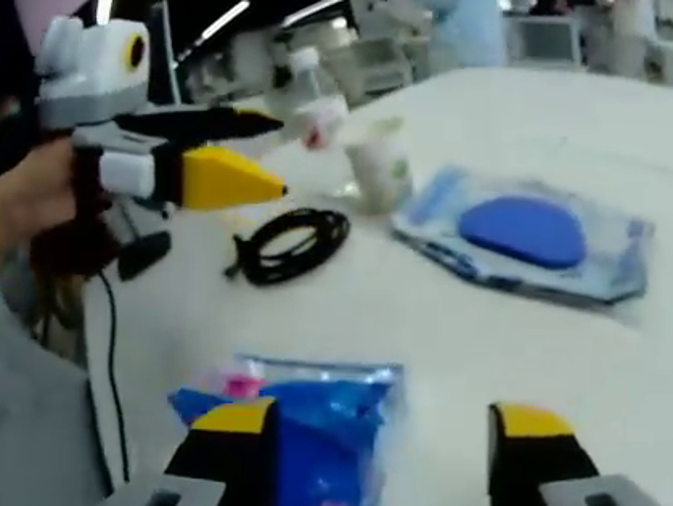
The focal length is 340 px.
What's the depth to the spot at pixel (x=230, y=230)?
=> 427 millimeters.
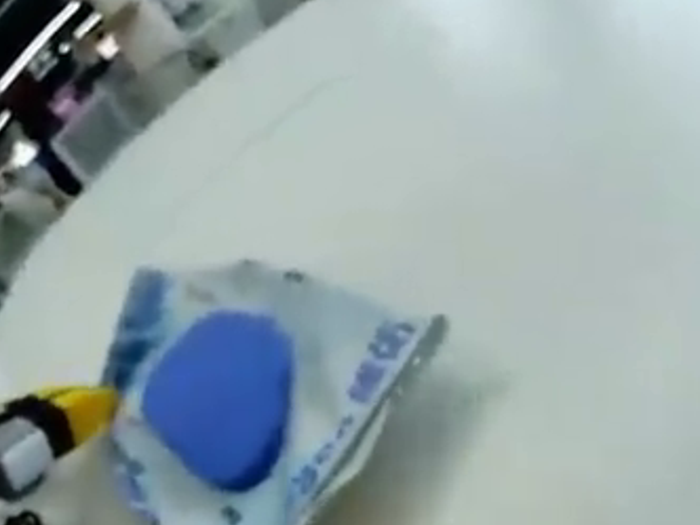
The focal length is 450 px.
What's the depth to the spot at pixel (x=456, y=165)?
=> 227 millimeters.
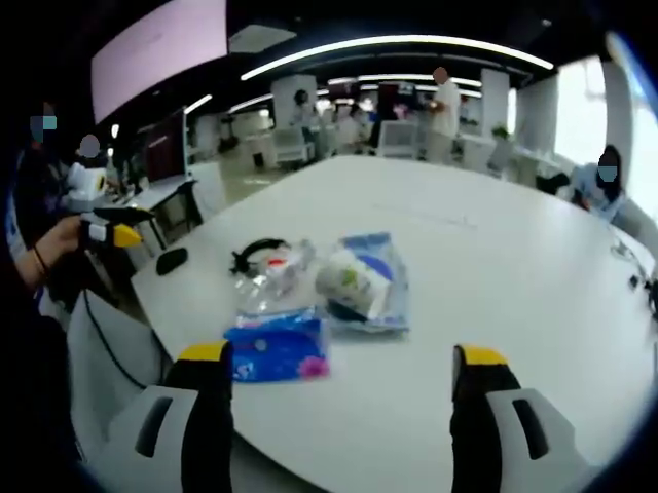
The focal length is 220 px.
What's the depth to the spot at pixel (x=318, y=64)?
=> 3725 millimeters.
